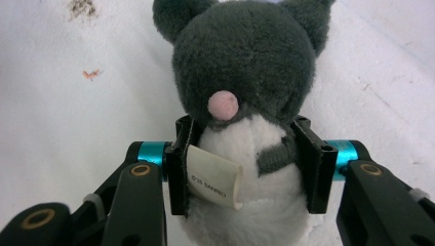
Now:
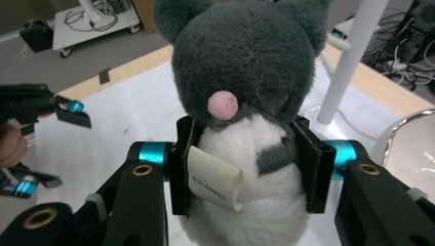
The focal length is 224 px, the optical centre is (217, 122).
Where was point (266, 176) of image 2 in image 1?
moved
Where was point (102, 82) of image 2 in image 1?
out of view
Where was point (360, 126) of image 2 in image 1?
out of view
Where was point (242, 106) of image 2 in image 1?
moved
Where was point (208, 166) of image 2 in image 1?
moved
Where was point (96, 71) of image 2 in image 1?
out of view
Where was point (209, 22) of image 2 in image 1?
moved
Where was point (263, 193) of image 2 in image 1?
moved
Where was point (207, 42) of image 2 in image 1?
moved
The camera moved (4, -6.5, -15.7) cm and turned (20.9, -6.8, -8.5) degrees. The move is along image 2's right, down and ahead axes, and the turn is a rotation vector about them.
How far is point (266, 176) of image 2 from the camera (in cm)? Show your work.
In image 1: it moved, so can't triangulate
Estimated depth ~ 7.3 cm
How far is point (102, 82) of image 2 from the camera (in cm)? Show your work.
In image 1: out of view, so can't triangulate
Estimated depth ~ 47.5 cm
